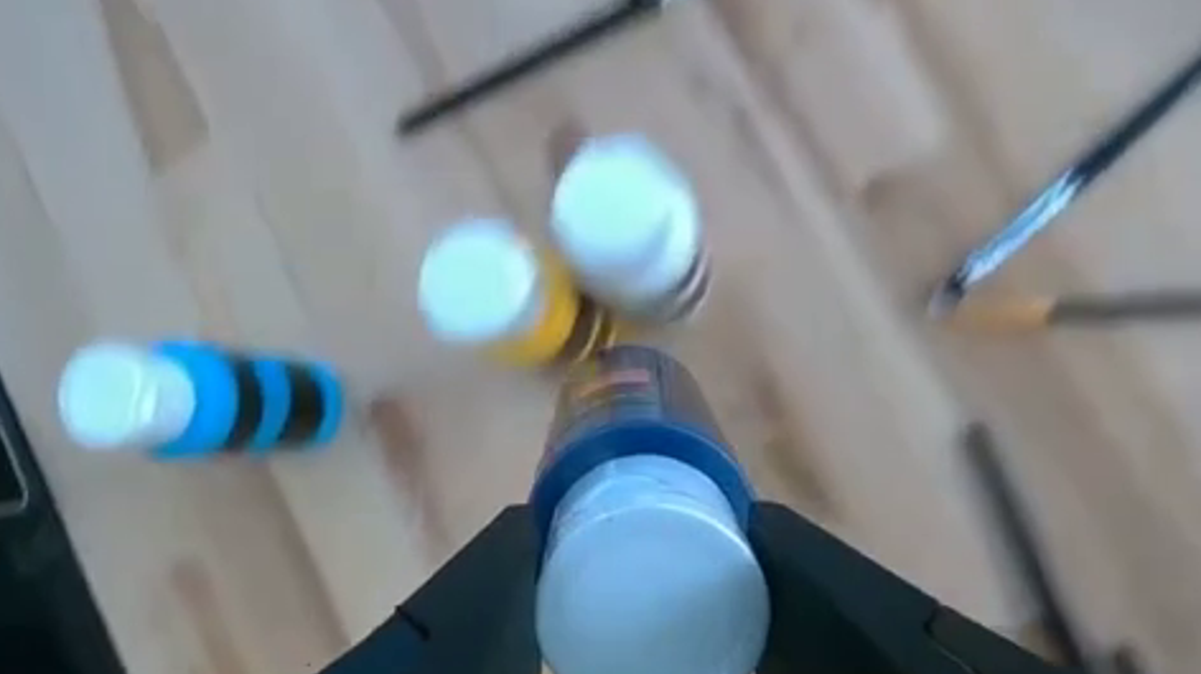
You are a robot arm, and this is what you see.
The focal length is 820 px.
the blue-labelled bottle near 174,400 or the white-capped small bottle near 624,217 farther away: The blue-labelled bottle.
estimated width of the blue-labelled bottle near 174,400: 3.3 cm.
